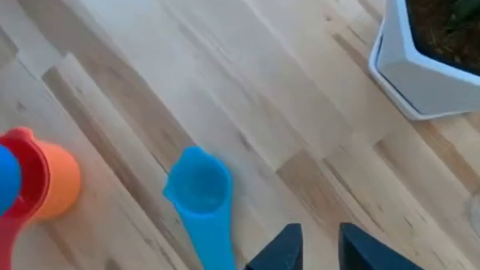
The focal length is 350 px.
Question: The orange plastic cup near x=50, y=170 to the right of the gripper? Format: JSON
Answer: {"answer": false}

Question: To end up at the orange plastic cup near x=50, y=170, should the white pot near x=434, y=91 be nudged left or right? Format: JSON
Answer: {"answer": "left"}

Question: Which vertical direction in image space increases the gripper's clearance from the white pot near x=434, y=91? Format: JSON
Answer: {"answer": "down"}

